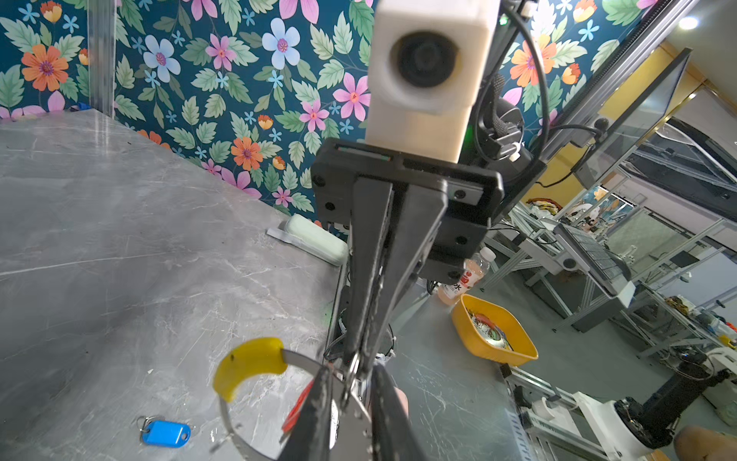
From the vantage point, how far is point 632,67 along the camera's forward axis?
518mm

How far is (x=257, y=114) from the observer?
66.5 cm

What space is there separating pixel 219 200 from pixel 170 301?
27.7 cm

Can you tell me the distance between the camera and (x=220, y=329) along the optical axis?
1.368 feet

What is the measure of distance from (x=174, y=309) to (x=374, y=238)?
418 mm

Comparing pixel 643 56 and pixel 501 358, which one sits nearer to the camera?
pixel 643 56

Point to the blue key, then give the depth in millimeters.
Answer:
[165,433], 301 millimeters

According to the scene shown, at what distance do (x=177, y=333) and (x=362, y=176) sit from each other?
0.397m

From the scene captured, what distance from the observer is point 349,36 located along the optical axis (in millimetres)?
563

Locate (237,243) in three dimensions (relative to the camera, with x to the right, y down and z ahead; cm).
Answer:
(-25.1, 2.1, 55.9)

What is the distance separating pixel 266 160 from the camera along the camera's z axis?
0.721m

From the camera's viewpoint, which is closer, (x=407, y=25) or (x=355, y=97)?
(x=407, y=25)

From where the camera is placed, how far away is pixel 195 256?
0.485 metres

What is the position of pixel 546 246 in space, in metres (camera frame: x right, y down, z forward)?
(0.525, 0.033, 0.698)

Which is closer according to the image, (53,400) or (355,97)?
(53,400)

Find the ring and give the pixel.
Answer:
(247, 359)

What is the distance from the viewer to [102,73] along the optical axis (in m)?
0.624

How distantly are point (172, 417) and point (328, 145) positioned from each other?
370 mm

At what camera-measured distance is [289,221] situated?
0.643 m
